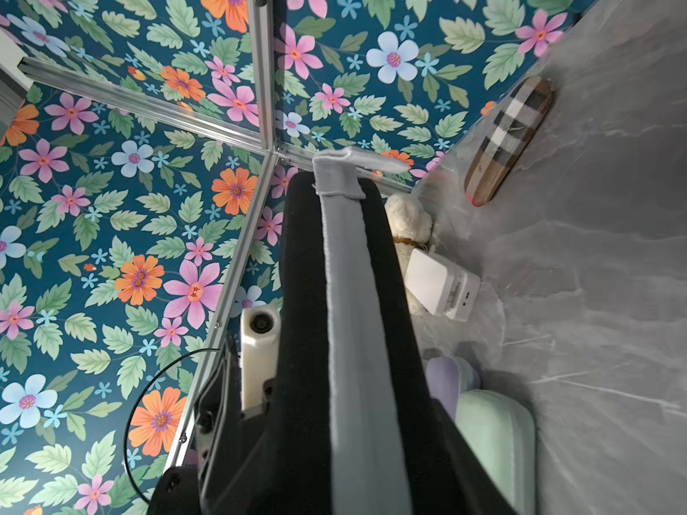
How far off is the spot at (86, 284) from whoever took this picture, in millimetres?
641 mm
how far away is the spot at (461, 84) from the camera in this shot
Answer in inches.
18.1 in
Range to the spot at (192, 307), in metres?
0.671 m
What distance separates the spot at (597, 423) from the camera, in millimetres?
219 mm
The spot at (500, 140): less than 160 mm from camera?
No
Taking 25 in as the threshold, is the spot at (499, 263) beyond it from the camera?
No
